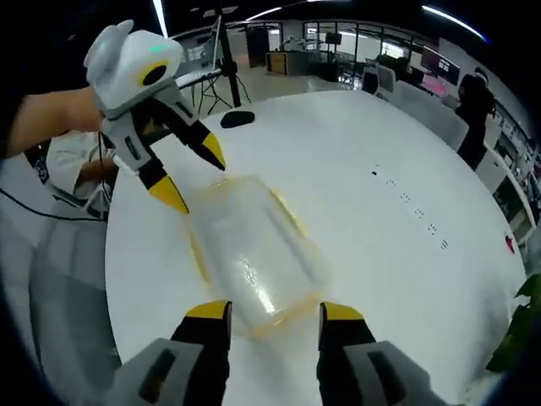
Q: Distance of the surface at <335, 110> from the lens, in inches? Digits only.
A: 20.0
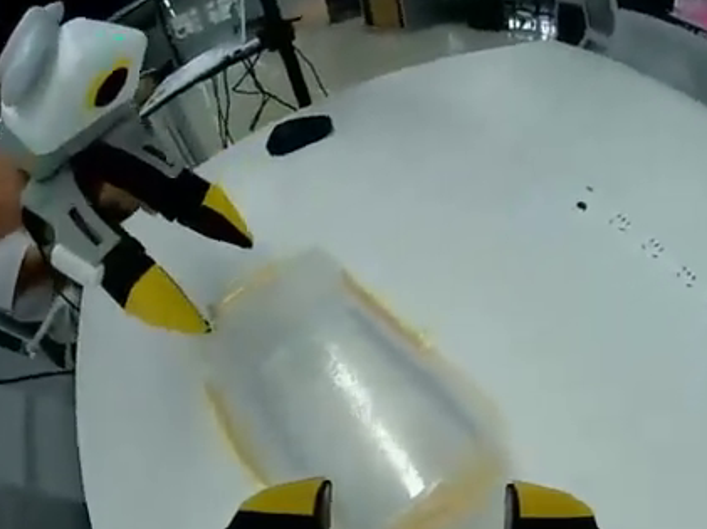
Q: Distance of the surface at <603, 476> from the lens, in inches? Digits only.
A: 5.7
